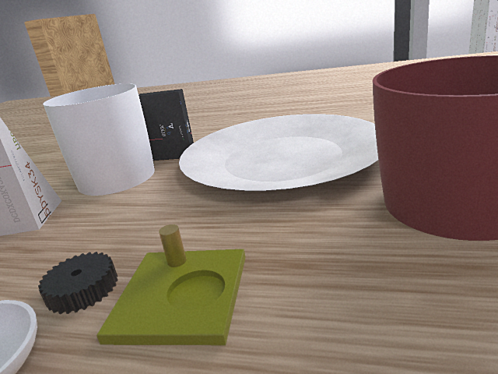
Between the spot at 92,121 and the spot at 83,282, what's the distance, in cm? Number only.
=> 20
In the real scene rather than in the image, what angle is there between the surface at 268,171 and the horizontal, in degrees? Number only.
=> 0
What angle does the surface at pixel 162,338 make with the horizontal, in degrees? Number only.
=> 87
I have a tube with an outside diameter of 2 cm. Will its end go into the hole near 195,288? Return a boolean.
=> True
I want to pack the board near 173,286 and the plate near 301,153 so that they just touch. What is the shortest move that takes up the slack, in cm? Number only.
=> 8
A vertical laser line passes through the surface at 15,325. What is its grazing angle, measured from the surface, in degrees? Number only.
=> 42
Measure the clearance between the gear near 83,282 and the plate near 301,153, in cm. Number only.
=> 12
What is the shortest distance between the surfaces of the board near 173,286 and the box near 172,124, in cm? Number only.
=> 23
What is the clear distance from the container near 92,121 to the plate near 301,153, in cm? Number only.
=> 4
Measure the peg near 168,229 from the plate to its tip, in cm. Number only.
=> 3
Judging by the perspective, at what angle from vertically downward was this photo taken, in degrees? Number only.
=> 65
